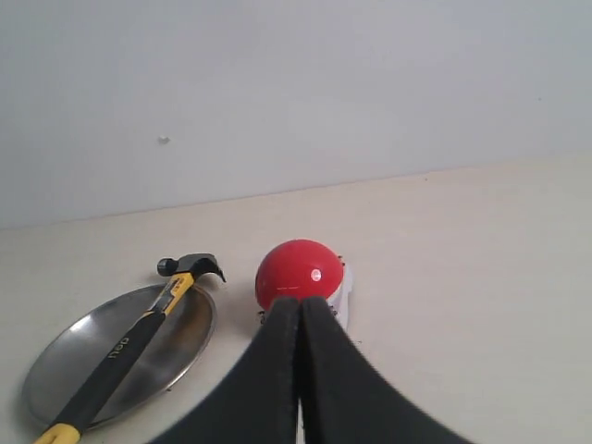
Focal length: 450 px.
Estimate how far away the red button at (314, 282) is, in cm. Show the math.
Physical size ≈ 10.0 cm
Opposite edges: (255, 275), (352, 287)
Size in pixels = √((352 - 255)² + (287 - 275)²) = 98 px
Depth = focal length × physical size / size in pixels = 450 × 10.0 / 98 = 45.9 cm
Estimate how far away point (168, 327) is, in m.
0.509
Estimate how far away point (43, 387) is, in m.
0.467
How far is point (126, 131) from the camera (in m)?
0.760
